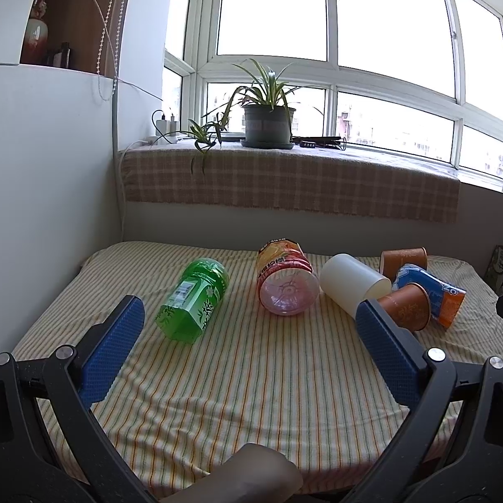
(1) Imagine someone sliding the green bottle @ (183, 317) over to the white cup @ (349, 281). Right or left, in the image?
Solution: right
(2) I need to know whether the green bottle @ (183, 317) is narrow enough for fingers that open to 90 mm. Is it? Reply YES or NO.
Solution: YES
